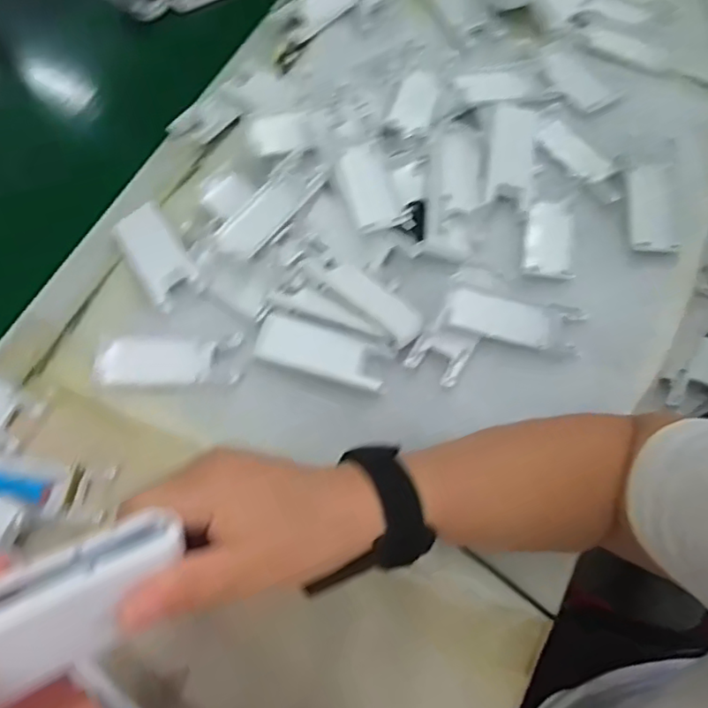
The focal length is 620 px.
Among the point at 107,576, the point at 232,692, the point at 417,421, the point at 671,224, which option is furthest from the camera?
the point at 671,224

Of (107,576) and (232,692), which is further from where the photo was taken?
(232,692)

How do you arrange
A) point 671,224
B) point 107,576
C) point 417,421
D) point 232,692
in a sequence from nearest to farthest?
point 107,576 < point 232,692 < point 417,421 < point 671,224

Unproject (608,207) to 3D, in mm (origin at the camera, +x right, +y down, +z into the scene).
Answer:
(200, -116, 486)

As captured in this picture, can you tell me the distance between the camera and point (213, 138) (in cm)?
53.1

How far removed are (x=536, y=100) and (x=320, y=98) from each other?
18.3 centimetres

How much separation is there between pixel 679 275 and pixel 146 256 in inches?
16.44

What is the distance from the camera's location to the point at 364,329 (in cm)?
44.5

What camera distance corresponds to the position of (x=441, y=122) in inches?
20.35

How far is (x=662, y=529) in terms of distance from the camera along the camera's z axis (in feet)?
1.00

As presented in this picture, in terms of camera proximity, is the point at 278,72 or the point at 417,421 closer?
the point at 417,421

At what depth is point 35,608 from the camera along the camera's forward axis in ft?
0.76

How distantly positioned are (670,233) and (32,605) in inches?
19.03

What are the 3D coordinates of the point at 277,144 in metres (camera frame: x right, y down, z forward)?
(-0.062, -0.172, 0.505)

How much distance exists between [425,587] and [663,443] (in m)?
0.17

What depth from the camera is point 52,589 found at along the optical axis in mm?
235

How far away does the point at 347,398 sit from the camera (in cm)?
44.6

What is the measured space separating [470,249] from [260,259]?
6.45 inches

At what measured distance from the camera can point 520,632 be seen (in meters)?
0.39

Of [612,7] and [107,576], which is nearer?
[107,576]

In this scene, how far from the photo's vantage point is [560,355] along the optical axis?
1.456ft

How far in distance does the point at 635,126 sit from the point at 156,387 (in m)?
0.43

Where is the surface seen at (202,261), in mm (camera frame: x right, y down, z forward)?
(-118, -72, 482)
